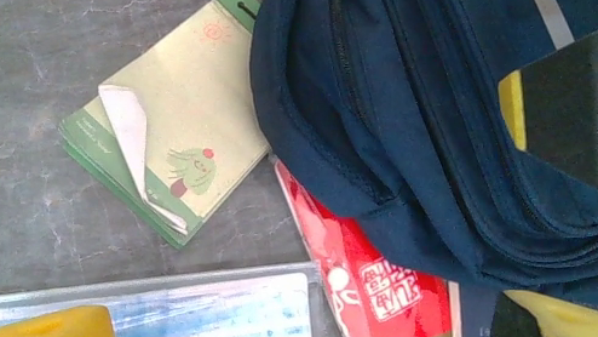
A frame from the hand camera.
1. In a horizontally flipped copy of this photo, which side would the red packet at pixel (391, 309) be on compared with the green-edged notepad at pixel (168, 133), right or left?
Left.
2. If the green-edged notepad at pixel (168, 133) and the red packet at pixel (391, 309) swapped places, on which side of the red packet at pixel (391, 309) would the green-edged notepad at pixel (168, 133) then be in the image, left or right?
Right.
